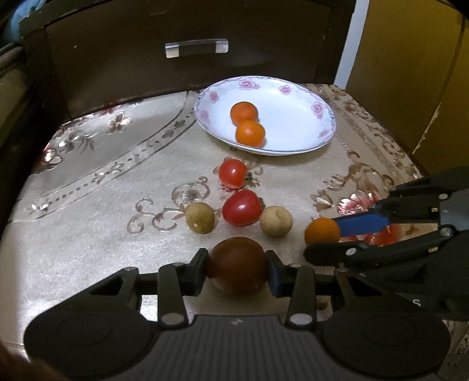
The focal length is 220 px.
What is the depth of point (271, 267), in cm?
11.6
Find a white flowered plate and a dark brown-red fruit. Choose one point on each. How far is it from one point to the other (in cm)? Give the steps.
White flowered plate: pixel (305, 128), depth ≈ 26.7 cm
Dark brown-red fruit: pixel (236, 265), depth ≈ 12.1 cm
Offset in the image plane ≈ 16.2 cm
Depth offset = 26.7 − 12.1 = 14.6 cm
Distance = √(offset in the image plane² + depth offset²) = √(16.2² + 14.6²) = 21.8 cm
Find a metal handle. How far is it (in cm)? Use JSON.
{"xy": [196, 48], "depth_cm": 24.4}
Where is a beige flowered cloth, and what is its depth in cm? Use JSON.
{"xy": [88, 205], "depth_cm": 19.3}
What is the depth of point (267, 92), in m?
0.304
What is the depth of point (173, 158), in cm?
23.7
